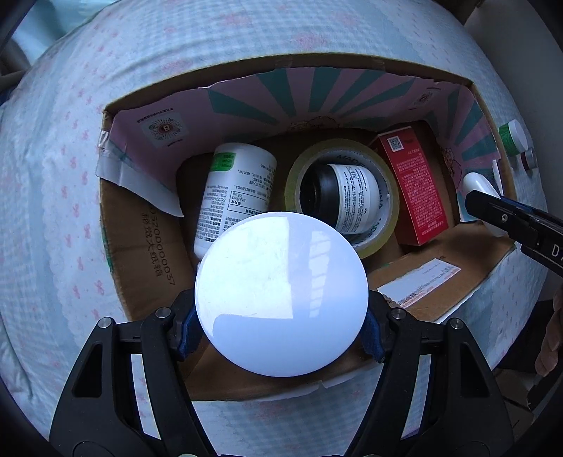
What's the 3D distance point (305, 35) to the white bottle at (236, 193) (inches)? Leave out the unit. 9
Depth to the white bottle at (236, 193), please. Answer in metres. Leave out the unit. 0.14
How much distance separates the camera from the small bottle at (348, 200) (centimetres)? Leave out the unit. 14
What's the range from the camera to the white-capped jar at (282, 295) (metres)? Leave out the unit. 0.07
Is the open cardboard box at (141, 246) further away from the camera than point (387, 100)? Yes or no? No.
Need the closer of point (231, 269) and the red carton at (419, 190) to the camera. point (231, 269)
